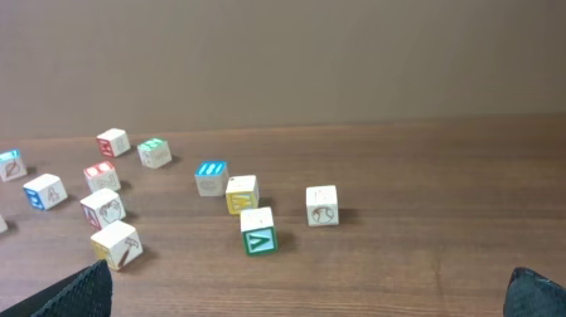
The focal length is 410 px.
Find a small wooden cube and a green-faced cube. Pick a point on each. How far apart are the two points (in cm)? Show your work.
Small wooden cube: pixel (115, 240), depth ≈ 36.8 cm
Green-faced cube: pixel (257, 230), depth ≈ 36.9 cm
Difference in the image plane ≈ 12.9 cm
Depth difference = 36.9 - 36.8 = 0.1 cm
Total distance = √(difference in the image plane² + depth difference²) = √(12.9² + 0.1²) = 12.9 cm
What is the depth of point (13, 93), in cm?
65.8
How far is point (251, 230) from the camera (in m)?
0.368
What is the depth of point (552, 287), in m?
0.080
